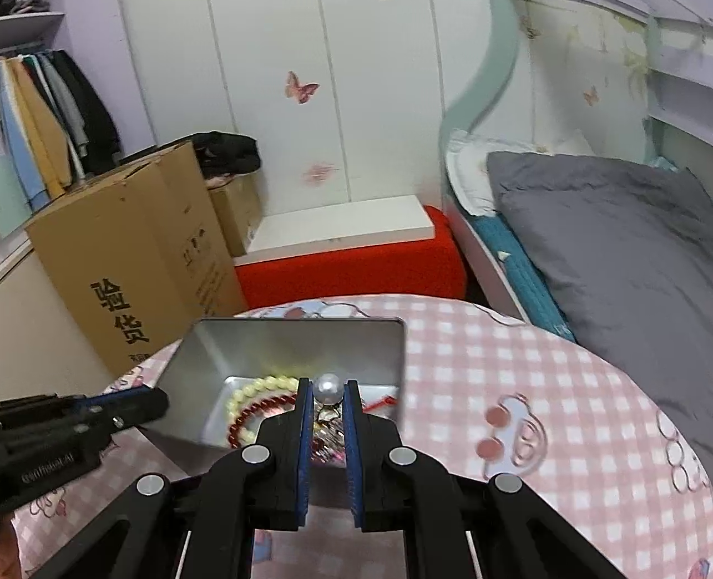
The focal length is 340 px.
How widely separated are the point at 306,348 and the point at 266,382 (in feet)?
0.169

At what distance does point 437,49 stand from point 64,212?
127.2 cm

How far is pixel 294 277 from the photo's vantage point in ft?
3.706

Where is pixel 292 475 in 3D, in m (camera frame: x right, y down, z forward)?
(-0.014, 0.044, 0.071)

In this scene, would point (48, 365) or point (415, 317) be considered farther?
point (48, 365)

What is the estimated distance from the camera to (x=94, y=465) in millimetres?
89

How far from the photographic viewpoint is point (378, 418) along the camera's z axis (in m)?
0.097

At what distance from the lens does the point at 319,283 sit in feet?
3.765

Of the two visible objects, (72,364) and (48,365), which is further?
(72,364)

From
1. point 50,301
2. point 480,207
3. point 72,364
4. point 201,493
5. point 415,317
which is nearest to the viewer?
point 201,493

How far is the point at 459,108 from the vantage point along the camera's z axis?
112.2cm

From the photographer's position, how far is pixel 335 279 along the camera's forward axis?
1141 millimetres

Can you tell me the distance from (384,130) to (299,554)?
129.8 centimetres

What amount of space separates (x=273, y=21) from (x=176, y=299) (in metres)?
1.010

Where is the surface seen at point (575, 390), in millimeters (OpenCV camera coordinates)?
(164, 71, 210)

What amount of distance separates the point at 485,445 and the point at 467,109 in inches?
49.54

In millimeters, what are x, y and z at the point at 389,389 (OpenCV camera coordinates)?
(23, 68, 230)

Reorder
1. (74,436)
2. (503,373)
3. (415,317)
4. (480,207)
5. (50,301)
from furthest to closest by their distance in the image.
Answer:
1. (480,207)
2. (50,301)
3. (415,317)
4. (503,373)
5. (74,436)

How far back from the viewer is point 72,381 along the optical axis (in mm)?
742

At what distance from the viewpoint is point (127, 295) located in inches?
28.39

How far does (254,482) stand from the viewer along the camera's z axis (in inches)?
2.66

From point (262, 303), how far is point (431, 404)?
40.49 inches

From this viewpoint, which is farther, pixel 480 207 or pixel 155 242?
pixel 480 207
